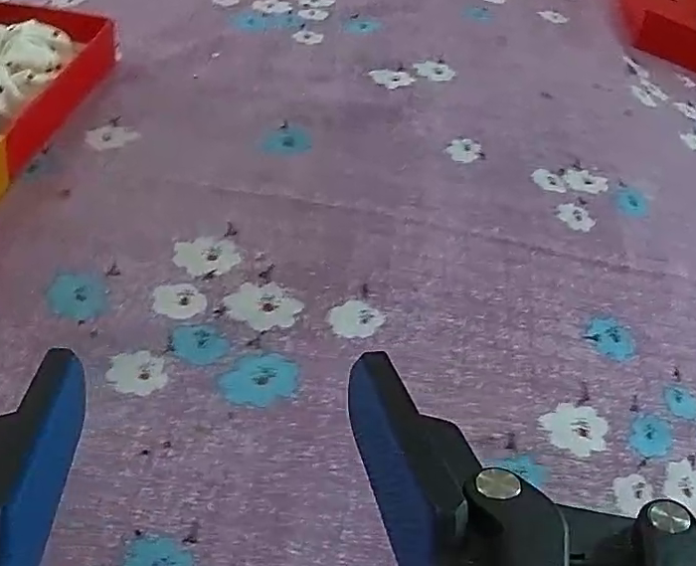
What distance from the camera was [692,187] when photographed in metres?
0.328

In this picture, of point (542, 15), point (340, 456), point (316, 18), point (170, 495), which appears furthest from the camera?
point (542, 15)

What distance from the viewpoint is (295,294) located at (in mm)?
235

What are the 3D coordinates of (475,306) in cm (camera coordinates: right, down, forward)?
(5.2, 1.0, 24.6)

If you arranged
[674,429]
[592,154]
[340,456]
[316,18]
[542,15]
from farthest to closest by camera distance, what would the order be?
[542,15], [316,18], [592,154], [674,429], [340,456]

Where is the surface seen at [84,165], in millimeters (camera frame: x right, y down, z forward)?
(-123, -54, 264)

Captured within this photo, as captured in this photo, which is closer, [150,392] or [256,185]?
[150,392]

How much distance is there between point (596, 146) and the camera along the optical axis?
1.114ft

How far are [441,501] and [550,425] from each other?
150 mm

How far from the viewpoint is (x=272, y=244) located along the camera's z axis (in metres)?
0.251

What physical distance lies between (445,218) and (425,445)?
196 millimetres

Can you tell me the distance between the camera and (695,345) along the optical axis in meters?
0.248

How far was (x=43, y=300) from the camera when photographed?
8.34 inches

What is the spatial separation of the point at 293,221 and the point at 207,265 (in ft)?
0.147

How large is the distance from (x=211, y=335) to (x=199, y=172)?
9.2 cm

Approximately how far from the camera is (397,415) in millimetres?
99

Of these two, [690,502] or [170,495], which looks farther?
[690,502]

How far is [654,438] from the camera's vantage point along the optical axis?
21.5cm

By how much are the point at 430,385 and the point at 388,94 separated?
0.625ft

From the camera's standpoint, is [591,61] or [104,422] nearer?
[104,422]

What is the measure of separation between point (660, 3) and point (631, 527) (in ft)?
1.719

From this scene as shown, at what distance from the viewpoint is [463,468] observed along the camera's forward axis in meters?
0.087

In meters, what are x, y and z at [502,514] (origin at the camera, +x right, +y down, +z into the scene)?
(0.022, 0.031, 0.077)
